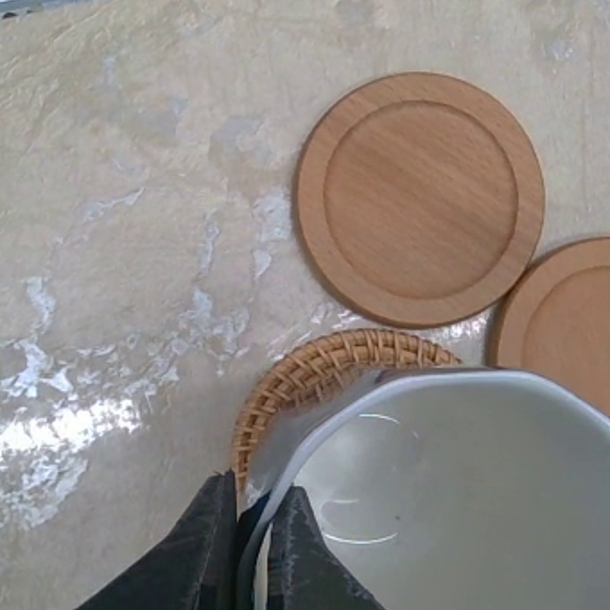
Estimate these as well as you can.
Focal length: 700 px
1. Measure the width of the tan wooden coaster at (x=418, y=173) from the image.
[A] 247mm
[B] 148mm
[C] 88mm
[D] 53mm
C
2. Now find how far the woven coaster at (x=327, y=363) is from the tan wooden coaster at (x=418, y=173).
[A] 10mm
[B] 20mm
[C] 38mm
[D] 75mm
D
3. Compute the depth of the woven coaster at (x=327, y=363) in camera coordinates.
[A] 53mm
[B] 246mm
[C] 114mm
[D] 533mm
B
